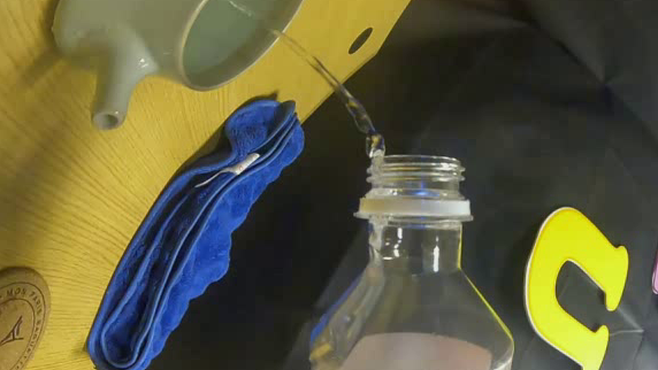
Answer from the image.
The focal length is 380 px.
how far away is the surface at (433, 329) from the camera in this shot
Report lengths in millimeters. 81 mm
How far back from the lens is the surface at (591, 215) in millimeters? 589 mm
For the log: distance between the surface at (475, 316) and the surface at (423, 168) in millimeters? 47 mm
Let me know the depth of the surface at (450, 146). Report lengths in millimeters. 615 mm
Does the surface at (282, 257) or the surface at (101, 192) sit farther from the camera? the surface at (282, 257)
How far is the surface at (423, 168) from where the picture was taken in millimeters? 95 mm
How far away does the surface at (475, 316) sit from the point where this was shot in millimeters? 85 mm
Distance, the surface at (282, 257) to the surface at (450, 146) in millimeters? 359 mm
